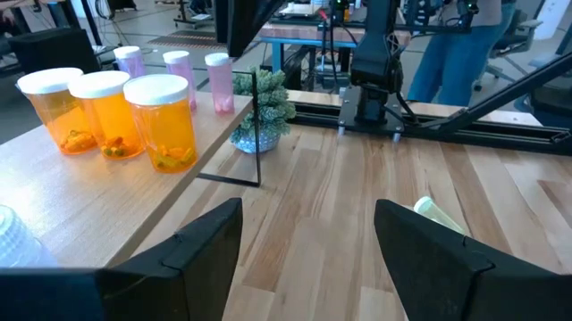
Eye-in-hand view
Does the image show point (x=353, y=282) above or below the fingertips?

below

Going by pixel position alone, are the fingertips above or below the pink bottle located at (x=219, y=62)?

below

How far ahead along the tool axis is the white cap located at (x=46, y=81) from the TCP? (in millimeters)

around 147 millimeters

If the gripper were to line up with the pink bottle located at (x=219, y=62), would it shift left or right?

left

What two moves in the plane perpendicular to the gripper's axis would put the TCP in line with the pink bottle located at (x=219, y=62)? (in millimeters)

82 millimeters left; 51 millimeters up

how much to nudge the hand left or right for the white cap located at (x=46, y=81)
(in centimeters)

20.9 centimeters left

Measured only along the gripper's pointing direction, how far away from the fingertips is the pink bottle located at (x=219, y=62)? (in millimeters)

around 222 millimeters

